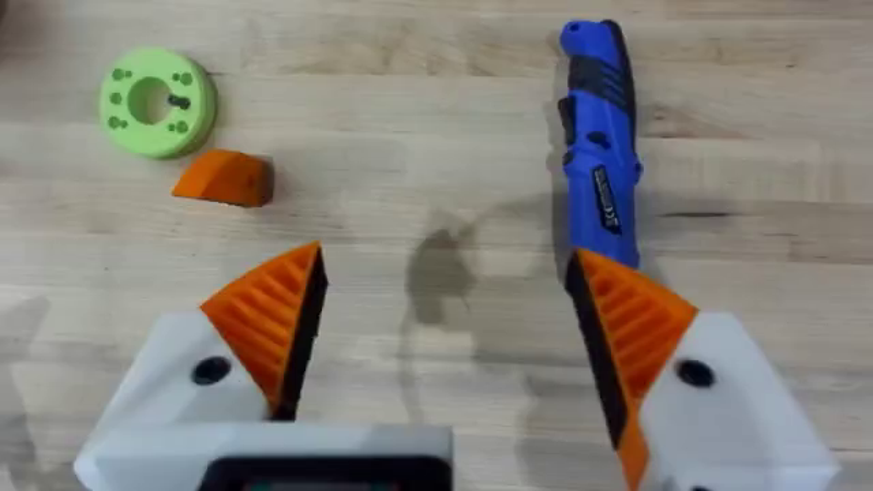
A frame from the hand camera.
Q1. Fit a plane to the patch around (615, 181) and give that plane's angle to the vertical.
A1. ~73°

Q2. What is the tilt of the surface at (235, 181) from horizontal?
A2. ~84°

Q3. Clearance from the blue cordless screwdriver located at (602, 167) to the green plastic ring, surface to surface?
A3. ~11 inches

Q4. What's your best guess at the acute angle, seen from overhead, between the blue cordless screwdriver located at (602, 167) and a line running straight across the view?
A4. ~88°

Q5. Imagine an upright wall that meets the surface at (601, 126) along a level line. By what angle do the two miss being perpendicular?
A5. ~10°

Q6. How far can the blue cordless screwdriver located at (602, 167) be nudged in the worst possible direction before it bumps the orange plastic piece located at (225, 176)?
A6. ~9 inches

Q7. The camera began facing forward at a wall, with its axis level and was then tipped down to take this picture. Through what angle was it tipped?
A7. ~85°

